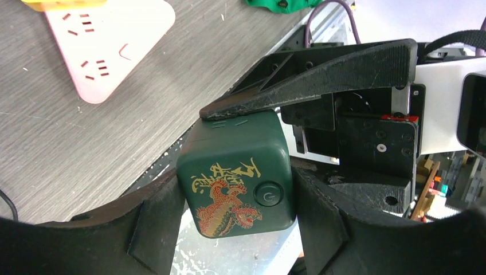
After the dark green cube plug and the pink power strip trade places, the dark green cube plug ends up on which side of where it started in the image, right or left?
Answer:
left
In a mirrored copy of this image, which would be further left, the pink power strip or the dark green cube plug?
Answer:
the dark green cube plug
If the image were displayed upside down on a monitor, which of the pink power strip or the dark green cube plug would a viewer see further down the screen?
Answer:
the pink power strip
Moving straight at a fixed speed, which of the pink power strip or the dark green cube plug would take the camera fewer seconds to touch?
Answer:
the dark green cube plug
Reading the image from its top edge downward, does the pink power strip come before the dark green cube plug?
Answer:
yes
